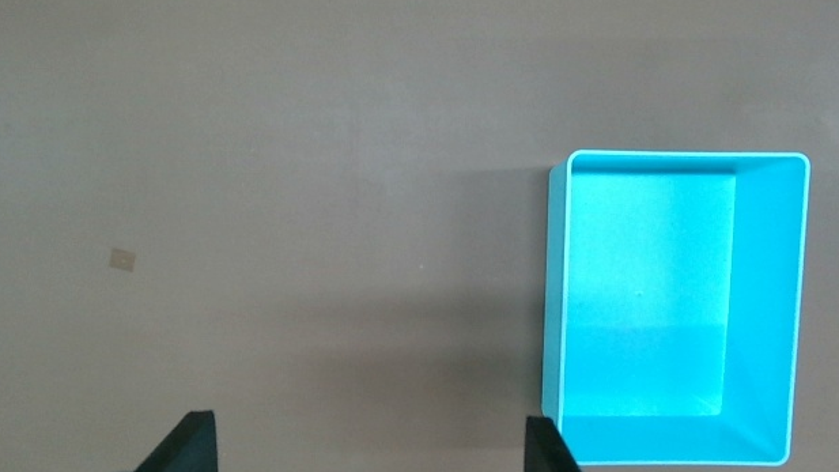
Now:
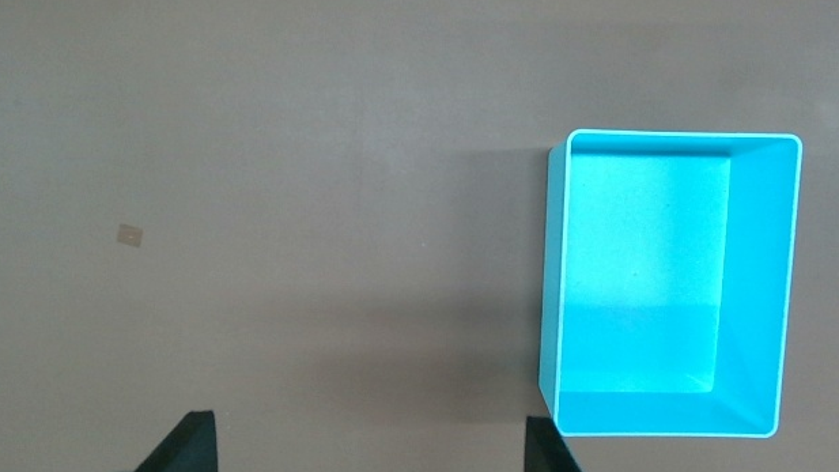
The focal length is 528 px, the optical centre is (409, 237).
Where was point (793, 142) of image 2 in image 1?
[800, 160]
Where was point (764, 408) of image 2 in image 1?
[775, 434]
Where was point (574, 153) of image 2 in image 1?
[575, 172]
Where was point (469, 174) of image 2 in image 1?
[468, 194]
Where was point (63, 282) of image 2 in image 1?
[54, 307]
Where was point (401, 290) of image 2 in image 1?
[400, 313]
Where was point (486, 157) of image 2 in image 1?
[485, 176]
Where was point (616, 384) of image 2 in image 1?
[621, 408]
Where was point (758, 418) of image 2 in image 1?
[768, 444]
